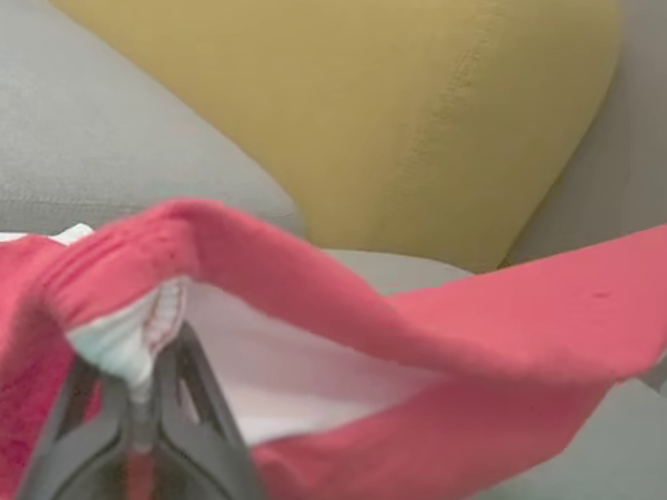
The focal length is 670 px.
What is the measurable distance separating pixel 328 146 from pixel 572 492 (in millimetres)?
536

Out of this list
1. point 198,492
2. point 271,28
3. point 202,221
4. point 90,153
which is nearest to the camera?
point 198,492

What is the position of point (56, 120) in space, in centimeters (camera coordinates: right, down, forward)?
(-27.1, -13.3, 63.2)

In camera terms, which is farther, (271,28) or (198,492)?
(271,28)

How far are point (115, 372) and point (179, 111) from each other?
818 mm

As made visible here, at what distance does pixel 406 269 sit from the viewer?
2.124 ft

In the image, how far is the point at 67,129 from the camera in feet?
2.06

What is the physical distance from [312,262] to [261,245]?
0.01 meters

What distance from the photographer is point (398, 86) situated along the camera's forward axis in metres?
0.80

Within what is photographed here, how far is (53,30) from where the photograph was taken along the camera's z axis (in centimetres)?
95.4

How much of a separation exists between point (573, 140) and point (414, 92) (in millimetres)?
256

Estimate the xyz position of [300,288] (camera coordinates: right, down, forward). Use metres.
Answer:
(-0.005, 0.006, 0.111)

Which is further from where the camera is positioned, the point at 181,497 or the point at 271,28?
the point at 271,28

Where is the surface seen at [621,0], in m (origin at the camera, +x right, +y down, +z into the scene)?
(0.342, -0.306, 0.956)

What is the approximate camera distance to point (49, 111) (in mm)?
639

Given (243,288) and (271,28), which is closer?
(243,288)

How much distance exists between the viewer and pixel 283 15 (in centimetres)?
91.7

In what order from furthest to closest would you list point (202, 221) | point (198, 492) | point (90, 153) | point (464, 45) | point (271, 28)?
point (271, 28) > point (464, 45) > point (90, 153) > point (202, 221) > point (198, 492)

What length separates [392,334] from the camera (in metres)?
0.13

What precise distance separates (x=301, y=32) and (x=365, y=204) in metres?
0.25

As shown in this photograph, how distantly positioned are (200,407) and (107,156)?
58.4cm

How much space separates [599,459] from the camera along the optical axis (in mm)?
451

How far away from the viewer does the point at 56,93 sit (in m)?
0.69
